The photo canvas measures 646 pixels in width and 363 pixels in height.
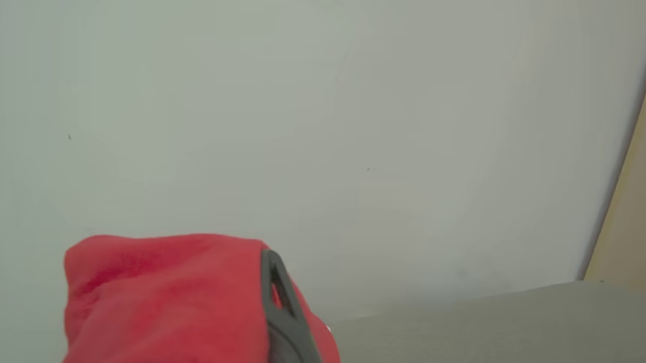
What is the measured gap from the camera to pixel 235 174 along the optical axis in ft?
2.05

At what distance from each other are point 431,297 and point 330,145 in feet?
1.49

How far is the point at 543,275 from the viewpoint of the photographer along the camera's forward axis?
40.22 inches

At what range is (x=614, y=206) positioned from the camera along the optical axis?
98.6cm

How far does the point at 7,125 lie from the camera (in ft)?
1.54

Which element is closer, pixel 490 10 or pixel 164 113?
pixel 164 113

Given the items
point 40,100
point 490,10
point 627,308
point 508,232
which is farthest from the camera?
point 508,232

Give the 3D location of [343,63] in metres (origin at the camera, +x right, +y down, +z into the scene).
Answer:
(0.030, -0.196, 0.664)

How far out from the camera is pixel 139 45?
0.53m

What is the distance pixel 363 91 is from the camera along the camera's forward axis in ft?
2.26

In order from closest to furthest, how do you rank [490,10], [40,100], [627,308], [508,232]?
[40,100] → [627,308] → [490,10] → [508,232]

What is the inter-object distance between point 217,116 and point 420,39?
0.38 metres

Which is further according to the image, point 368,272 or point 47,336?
point 368,272

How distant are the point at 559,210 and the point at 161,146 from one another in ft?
3.05

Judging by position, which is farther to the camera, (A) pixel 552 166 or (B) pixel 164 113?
(A) pixel 552 166

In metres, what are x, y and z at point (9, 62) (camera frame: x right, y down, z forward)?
(-0.429, -0.170, 0.460)

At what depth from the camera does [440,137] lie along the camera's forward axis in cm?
77.7

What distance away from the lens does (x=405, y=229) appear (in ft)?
2.61

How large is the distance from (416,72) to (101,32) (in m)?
0.52

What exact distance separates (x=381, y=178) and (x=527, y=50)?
378mm

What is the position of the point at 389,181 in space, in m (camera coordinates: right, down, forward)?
(0.127, 0.002, 0.753)

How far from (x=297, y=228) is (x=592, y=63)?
2.374 ft

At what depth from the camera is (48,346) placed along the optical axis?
1.769 feet
